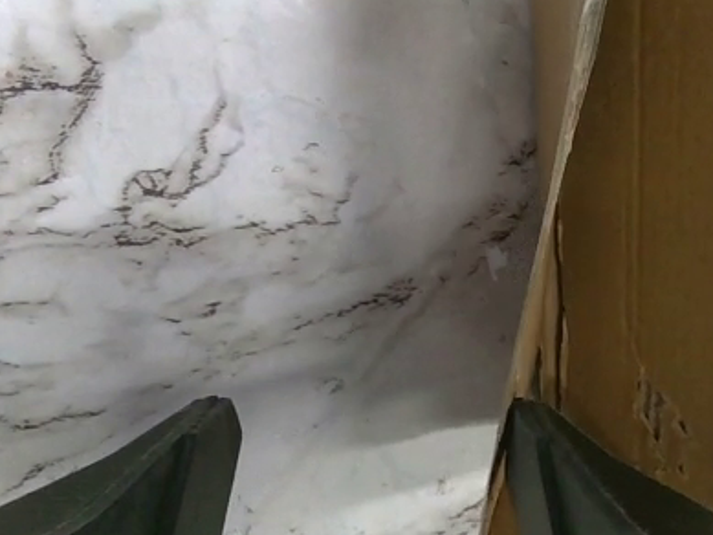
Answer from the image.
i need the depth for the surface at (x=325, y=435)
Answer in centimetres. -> 17.7
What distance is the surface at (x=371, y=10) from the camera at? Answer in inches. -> 6.0
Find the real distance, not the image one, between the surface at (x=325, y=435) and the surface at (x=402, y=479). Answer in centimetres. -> 2.8
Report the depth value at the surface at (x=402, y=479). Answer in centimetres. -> 18.9
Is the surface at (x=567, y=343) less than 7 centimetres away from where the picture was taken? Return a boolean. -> false
